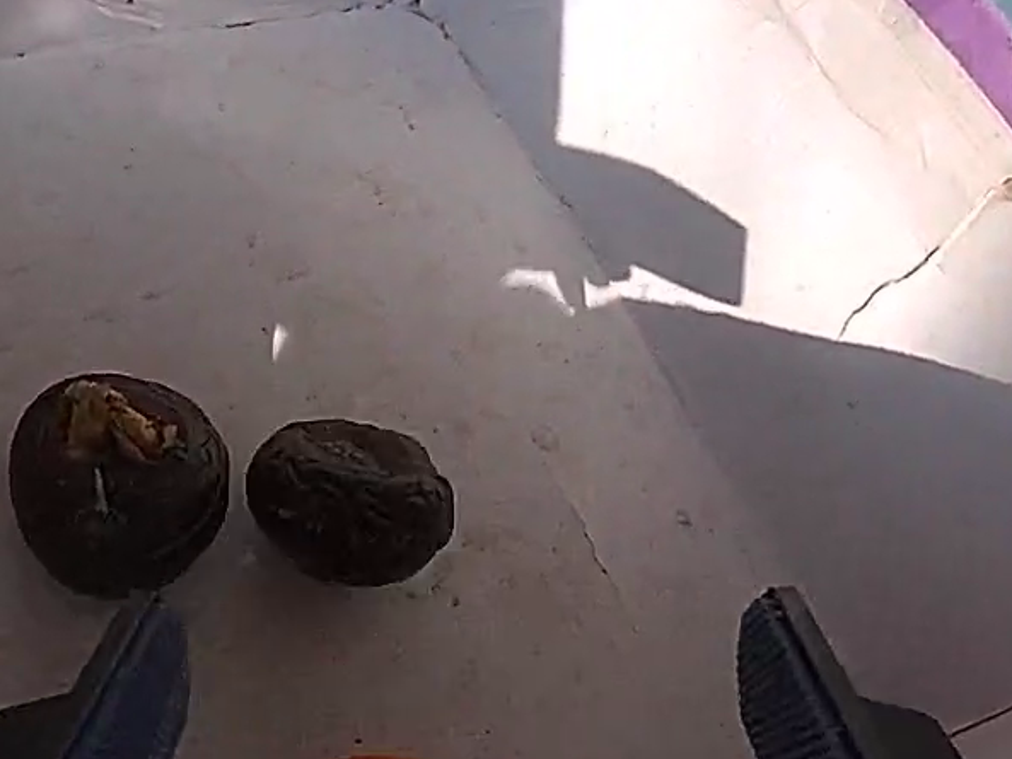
Let me know whether the dark brown wrinkled fruit seen at x=352, y=500 exceeds 80 millimeters in width.
Nope.
Please tell me the depth of the dark brown wrinkled fruit seen at x=352, y=500 as seen from the camera.
176 millimeters.
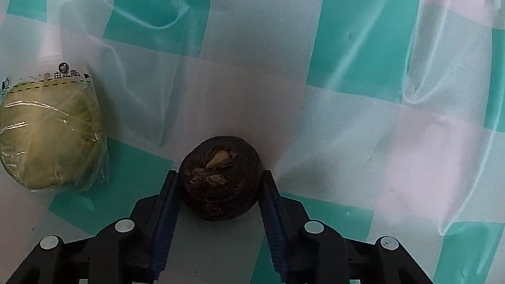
Let me know whether the small dark wrinkled fruit exceeds 78 millimeters in width.
Nope.
Please tell me the depth of the small dark wrinkled fruit as seen from the camera.
109 millimeters.
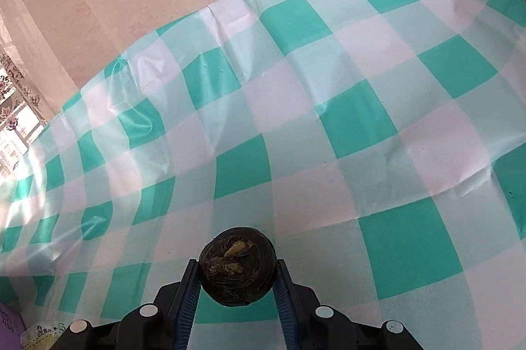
Please tell me the depth of the teal-and-white checked cloth as seen from the camera.
163 millimeters.
